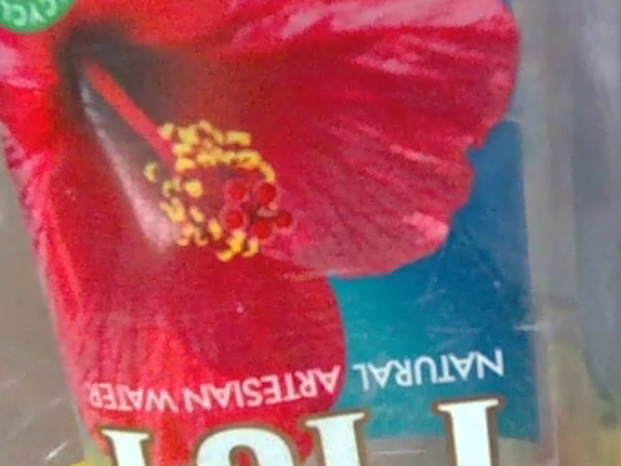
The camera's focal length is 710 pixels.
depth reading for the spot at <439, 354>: 58 mm
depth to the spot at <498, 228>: 56 mm
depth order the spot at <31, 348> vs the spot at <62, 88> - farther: The spot at <31, 348>
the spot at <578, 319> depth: 59 mm
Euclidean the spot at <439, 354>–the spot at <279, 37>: 28 mm
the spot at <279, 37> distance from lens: 54 mm
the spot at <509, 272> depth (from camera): 57 mm
